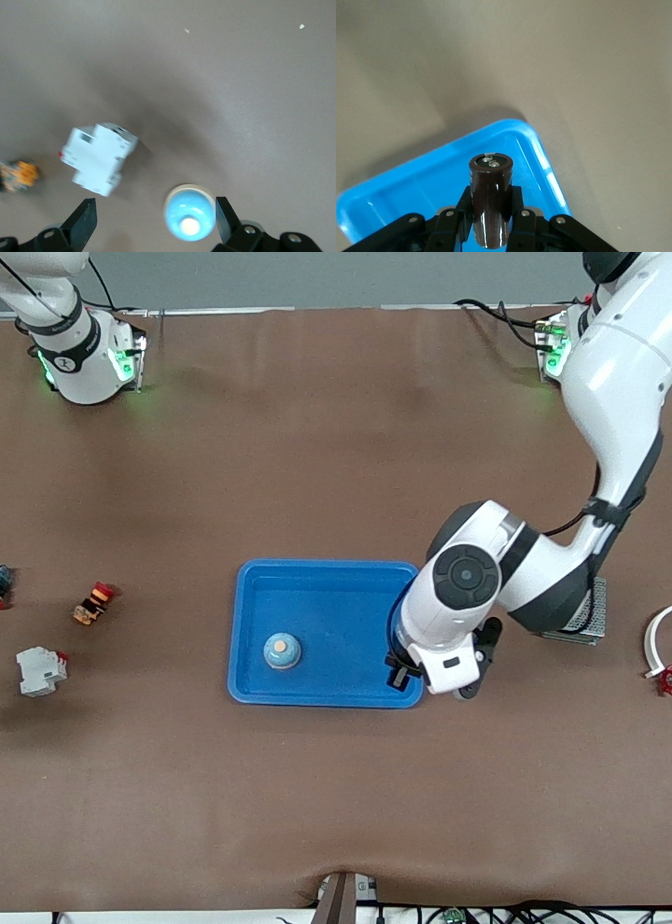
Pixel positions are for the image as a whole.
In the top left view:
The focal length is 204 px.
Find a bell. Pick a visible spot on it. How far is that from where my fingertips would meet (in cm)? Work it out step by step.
Where the fingertips would meet: at (155, 200), depth ≈ 16.4 cm
Bell: at (189, 212), depth ≈ 22.6 cm
Ahead = object depth − fingertip depth = 22.6 − 16.4 = 6.2 cm
Right of the fingertips ≈ 3.3 cm
Down from the fingertips ≈ 3.6 cm
Distance = √(ahead² + right² + down²) = √(6.2² + 3.3² + 3.6²) = 7.9 cm
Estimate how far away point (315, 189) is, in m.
0.241
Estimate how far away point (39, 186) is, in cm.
28.2
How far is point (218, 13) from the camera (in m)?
0.232
